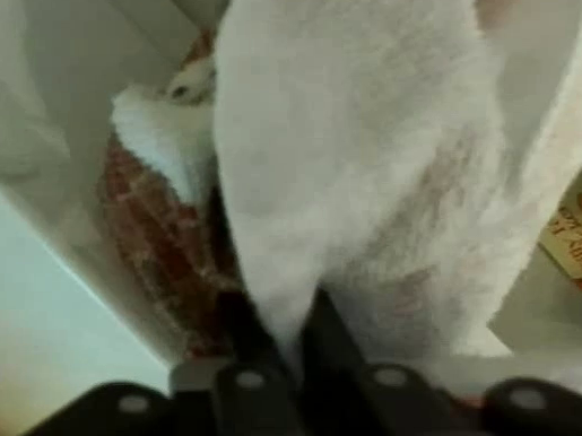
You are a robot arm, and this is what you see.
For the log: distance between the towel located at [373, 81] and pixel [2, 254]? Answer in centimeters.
Around 9.4 centimeters
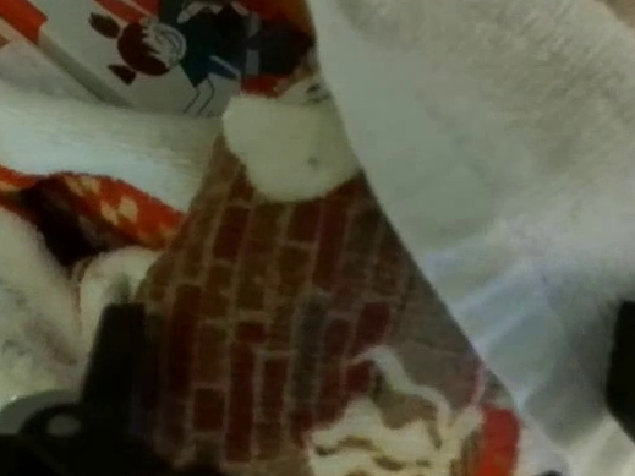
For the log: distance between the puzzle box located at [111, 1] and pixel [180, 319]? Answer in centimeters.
Around 10.9 centimeters
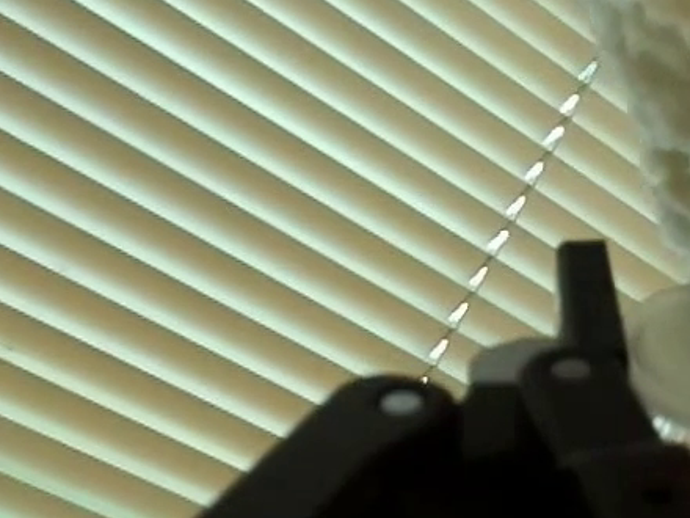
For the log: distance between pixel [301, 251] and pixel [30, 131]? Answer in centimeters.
Around 12.3 centimeters
